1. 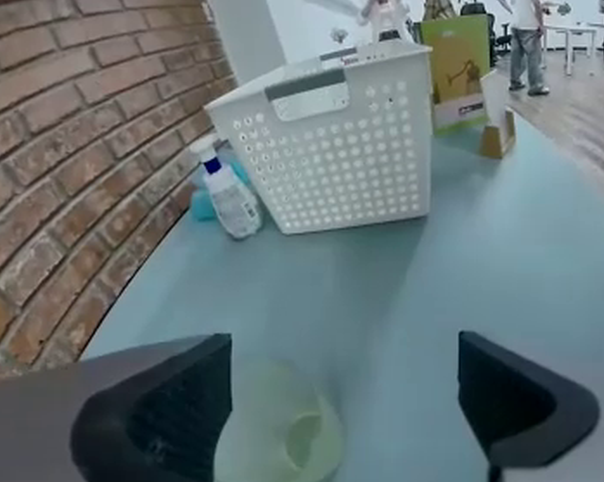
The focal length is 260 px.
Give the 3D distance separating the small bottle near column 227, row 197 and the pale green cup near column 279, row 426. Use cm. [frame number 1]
around 29.3 cm
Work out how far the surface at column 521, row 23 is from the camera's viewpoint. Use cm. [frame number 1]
around 169.3 cm
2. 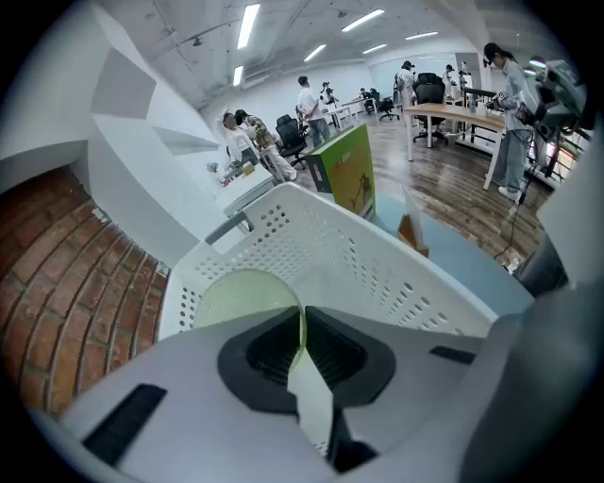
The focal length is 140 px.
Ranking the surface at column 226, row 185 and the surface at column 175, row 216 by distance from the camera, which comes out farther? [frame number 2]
the surface at column 226, row 185
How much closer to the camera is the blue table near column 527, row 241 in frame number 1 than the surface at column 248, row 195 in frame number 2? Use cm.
75.6 cm
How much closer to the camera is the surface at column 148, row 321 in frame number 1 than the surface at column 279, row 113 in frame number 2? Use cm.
319.2 cm
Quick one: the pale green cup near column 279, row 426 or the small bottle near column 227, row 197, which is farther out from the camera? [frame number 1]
the small bottle
